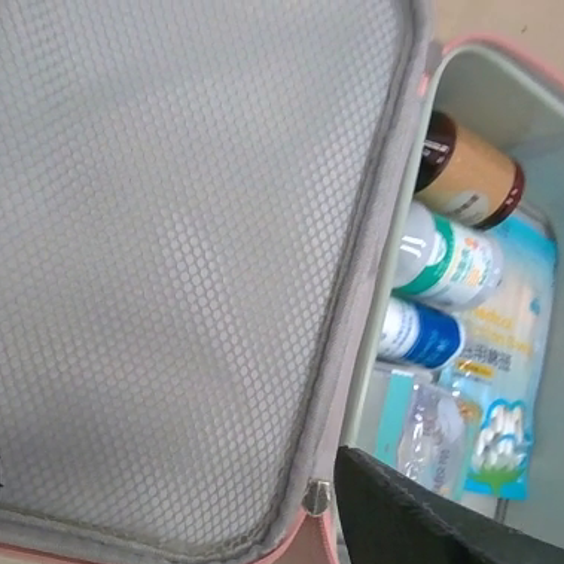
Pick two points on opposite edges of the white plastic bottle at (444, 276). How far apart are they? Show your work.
Actual size: about 4.2 cm
Endpoints: (435, 306), (461, 226)
Size in pixels = sqrt((461 - 435)^2 + (306 - 226)^2) = 84 px
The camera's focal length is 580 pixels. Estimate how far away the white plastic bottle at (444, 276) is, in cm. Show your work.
Distance = focal length * actual size / size in pixels = 580 * 4.2 / 84 = 29.0 cm
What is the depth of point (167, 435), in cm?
20.2
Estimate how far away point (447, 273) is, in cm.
28.9
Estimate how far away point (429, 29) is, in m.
0.22
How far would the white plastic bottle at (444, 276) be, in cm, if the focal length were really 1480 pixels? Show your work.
Distance = focal length * actual size / size in pixels = 1480 * 4.2 / 84 = 74.0 cm
